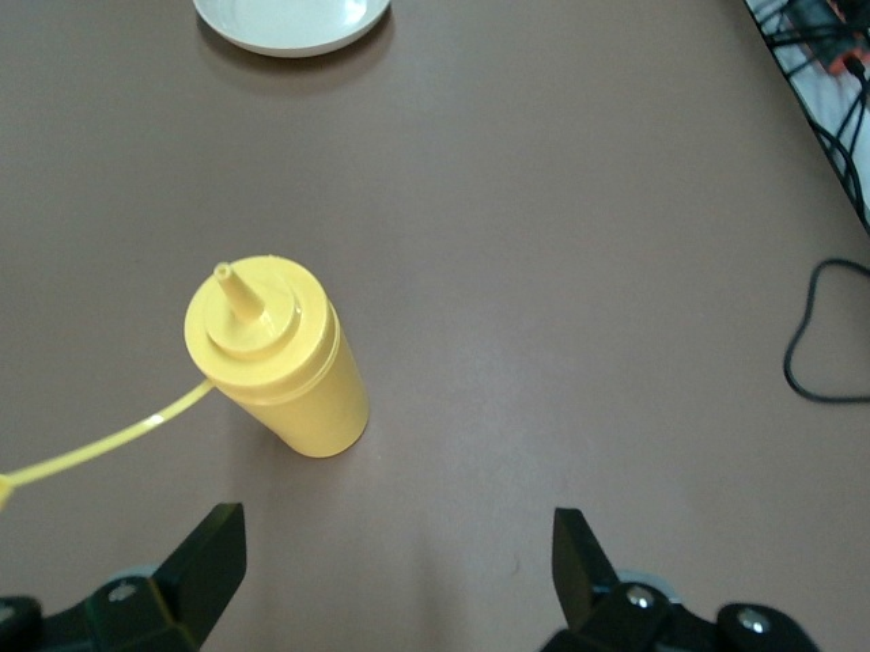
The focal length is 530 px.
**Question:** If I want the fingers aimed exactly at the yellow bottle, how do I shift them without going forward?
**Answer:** 57 millimetres left and 51 millimetres up

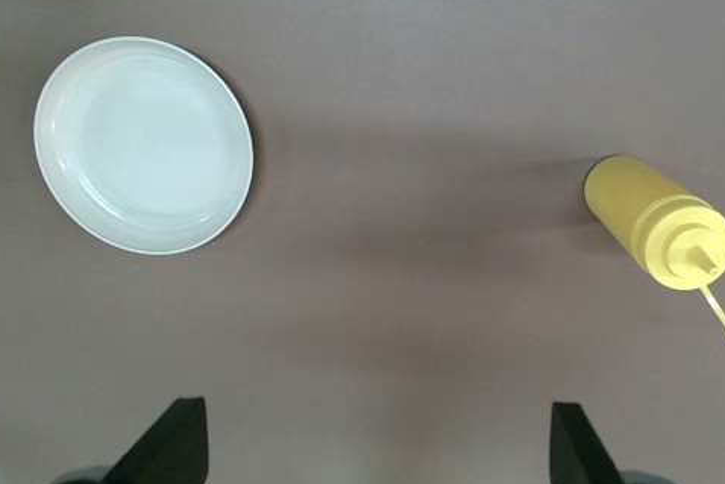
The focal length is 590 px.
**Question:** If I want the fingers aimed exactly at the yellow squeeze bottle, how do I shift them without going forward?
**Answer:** 183 millimetres right and 10 millimetres up

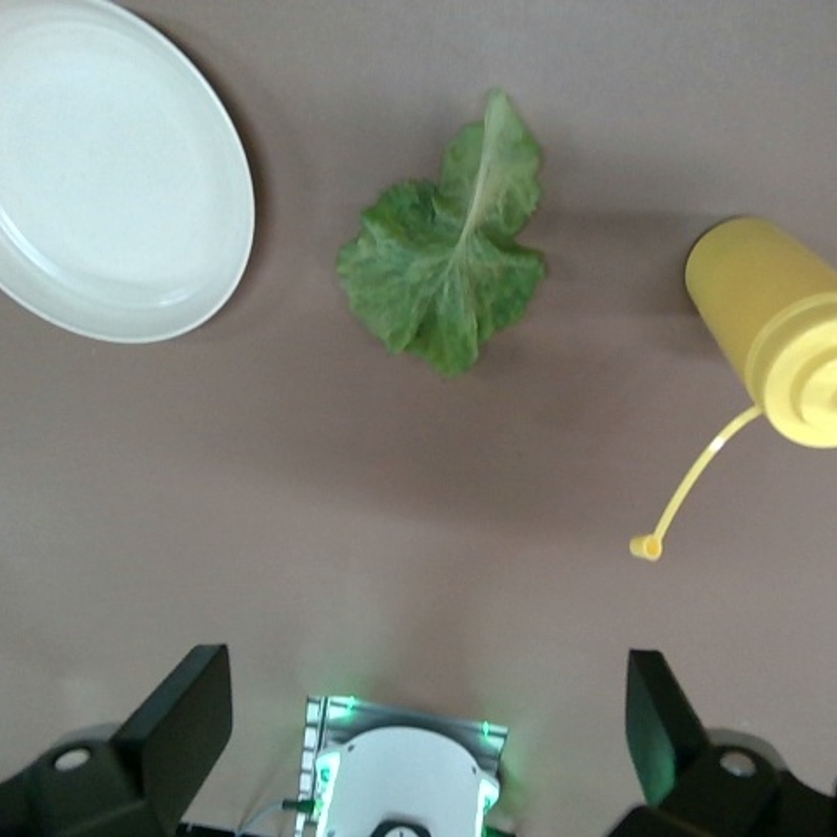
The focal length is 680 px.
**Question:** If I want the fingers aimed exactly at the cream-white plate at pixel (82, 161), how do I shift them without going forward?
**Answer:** 228 millimetres left and 188 millimetres up

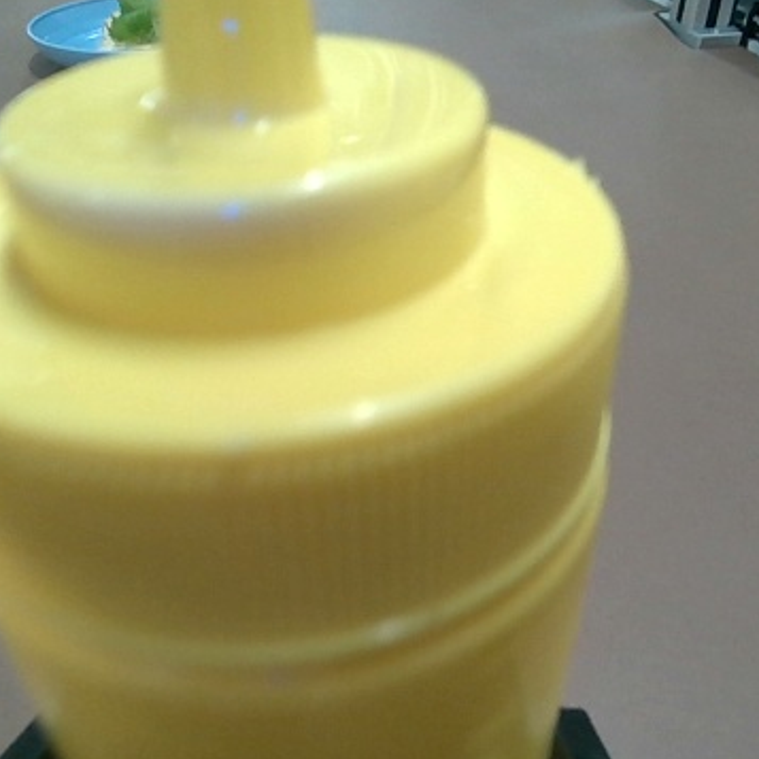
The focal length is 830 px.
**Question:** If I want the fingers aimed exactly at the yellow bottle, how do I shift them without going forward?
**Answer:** 5 millimetres left and 75 millimetres up

